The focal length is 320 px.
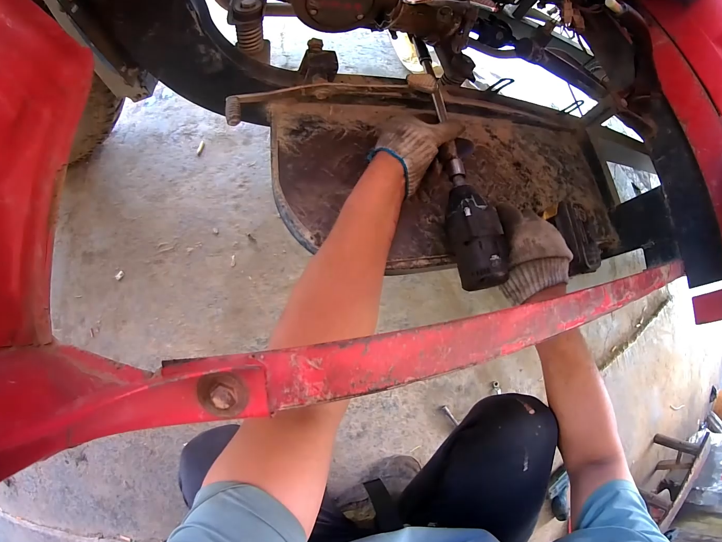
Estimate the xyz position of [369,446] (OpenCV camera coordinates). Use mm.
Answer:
(12, 383, 628)

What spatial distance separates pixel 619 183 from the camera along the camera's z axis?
109.5 centimetres

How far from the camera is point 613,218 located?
509 mm

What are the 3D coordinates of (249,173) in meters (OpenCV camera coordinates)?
(-0.257, -0.220, 0.678)

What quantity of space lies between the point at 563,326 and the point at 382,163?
9.82 inches

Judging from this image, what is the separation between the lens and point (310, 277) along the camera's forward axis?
306mm

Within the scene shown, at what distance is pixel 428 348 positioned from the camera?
15.8cm

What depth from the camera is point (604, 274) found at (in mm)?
935

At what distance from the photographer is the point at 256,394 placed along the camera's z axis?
12.6 cm

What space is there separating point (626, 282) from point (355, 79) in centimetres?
45.2

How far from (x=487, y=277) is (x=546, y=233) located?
0.10m

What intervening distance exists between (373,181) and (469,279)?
153 mm

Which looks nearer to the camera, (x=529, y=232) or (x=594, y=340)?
(x=529, y=232)

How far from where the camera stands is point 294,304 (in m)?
0.30

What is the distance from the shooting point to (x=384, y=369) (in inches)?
5.87

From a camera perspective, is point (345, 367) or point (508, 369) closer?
point (345, 367)

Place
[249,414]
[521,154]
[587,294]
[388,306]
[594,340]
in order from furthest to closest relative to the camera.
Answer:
[594,340]
[388,306]
[521,154]
[587,294]
[249,414]

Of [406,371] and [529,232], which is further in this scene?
[529,232]

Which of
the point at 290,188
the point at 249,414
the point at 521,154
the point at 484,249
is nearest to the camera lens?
the point at 249,414

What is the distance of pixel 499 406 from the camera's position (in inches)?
13.67

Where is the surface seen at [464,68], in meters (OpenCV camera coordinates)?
(0.170, -0.347, 0.450)

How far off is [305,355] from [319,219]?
0.881 ft

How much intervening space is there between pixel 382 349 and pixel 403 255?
0.849 feet
